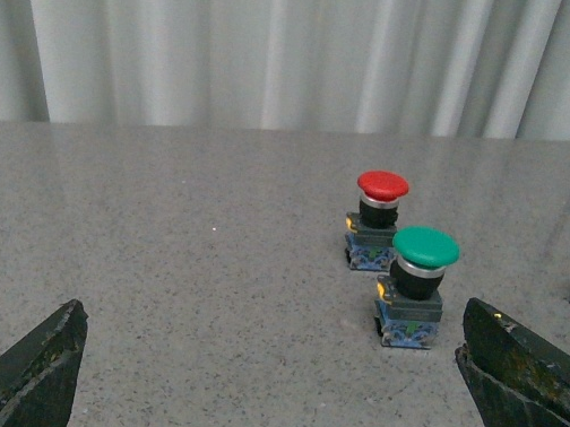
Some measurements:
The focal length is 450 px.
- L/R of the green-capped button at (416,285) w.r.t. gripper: Right
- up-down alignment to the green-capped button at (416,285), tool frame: Down: 106 mm
